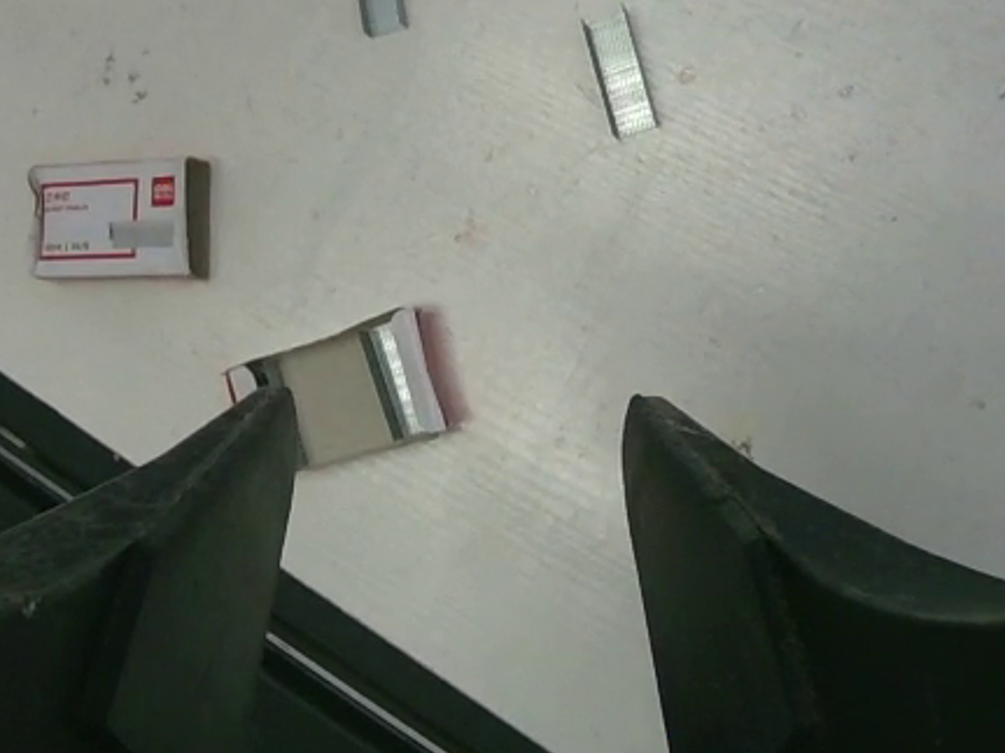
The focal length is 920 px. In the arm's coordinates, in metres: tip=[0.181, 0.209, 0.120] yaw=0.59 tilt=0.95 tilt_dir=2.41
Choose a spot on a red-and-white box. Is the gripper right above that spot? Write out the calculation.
Red-and-white box: at (115, 217)
Going straight down, the gripper lands at: (602, 375)
Gap right in the image ~ -0.161 m
Gap up in the image ~ 0.049 m
Image right, in the arm's axes = (cos(yaw), sin(yaw)) = (cos(0.59), sin(0.59)) = (0.831, 0.556)
Image up, in the arm's axes = (-sin(yaw), cos(yaw)) = (-0.556, 0.831)
Move = gap right * image right + gap up * image up = -0.161 * (0.831, 0.556) + 0.049 * (-0.556, 0.831) = (-0.161, -0.049) m
Target = tip + move = (0.181, 0.209) + (-0.161, -0.049) = (0.020, 0.160) m
Distance to move = sqrt((-0.161)**2 + (-0.049)**2) = 0.168 m
Lined up (within 0.02 m)? 0.168 >= 0.02, so no
